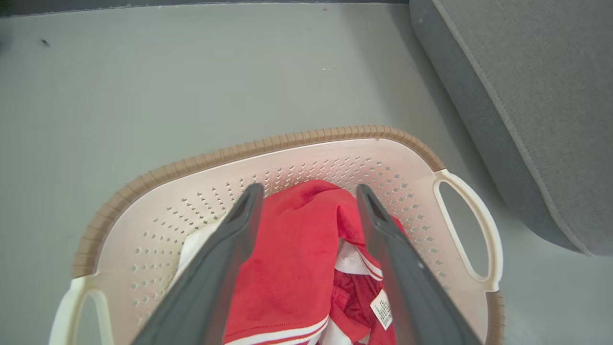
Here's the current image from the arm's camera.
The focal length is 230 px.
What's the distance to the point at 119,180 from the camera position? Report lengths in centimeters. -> ~28.3 centimeters
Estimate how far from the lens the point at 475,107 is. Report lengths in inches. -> ~14.3 inches
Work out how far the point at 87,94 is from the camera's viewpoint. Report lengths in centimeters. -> ~30.1 centimeters
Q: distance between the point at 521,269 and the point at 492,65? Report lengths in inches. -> ~14.3 inches
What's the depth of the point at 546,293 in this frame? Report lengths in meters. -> ~0.412 meters
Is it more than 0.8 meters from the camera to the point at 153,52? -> No
